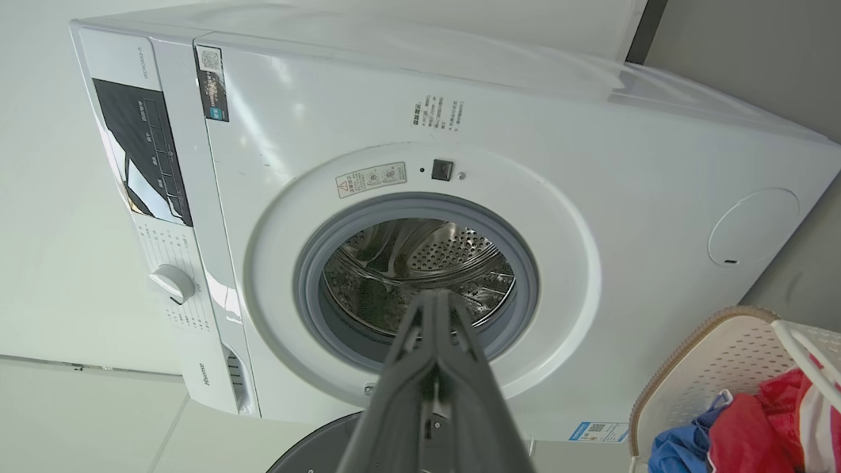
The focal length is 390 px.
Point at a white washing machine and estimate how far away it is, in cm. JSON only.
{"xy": [365, 159], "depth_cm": 42.7}
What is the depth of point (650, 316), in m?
0.563
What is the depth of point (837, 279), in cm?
45.7
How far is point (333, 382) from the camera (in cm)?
67.3
